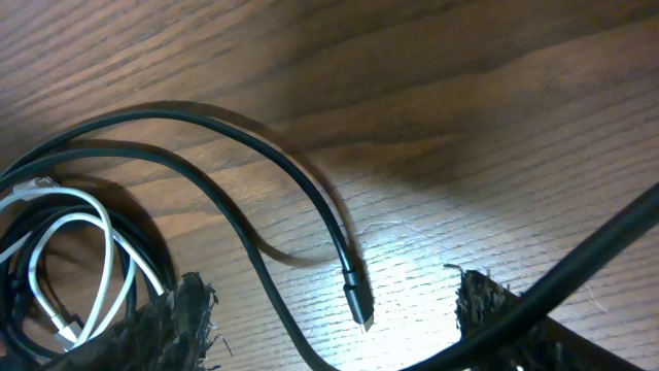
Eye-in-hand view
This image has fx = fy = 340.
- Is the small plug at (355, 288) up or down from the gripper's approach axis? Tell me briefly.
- Move down.
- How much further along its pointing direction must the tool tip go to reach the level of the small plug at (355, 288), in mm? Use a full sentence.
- Only counting the approach direction, the small plug at (355, 288) is forward of the fingertip plane by 39 mm.
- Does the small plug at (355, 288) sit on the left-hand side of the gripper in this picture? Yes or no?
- No
